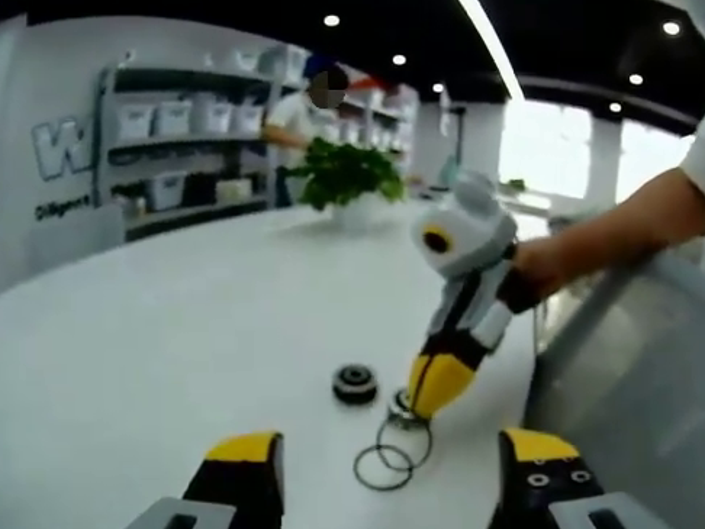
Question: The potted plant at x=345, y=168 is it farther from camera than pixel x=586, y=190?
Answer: no

